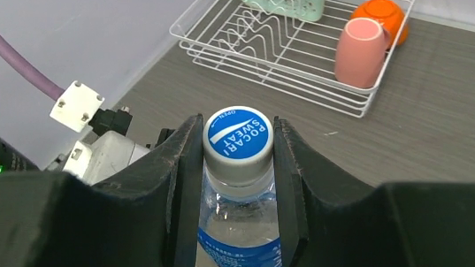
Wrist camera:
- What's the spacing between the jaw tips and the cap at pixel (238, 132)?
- 0.5 in
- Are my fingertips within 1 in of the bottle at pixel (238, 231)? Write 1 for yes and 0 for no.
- 0
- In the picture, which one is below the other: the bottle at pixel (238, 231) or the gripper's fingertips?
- the bottle at pixel (238, 231)
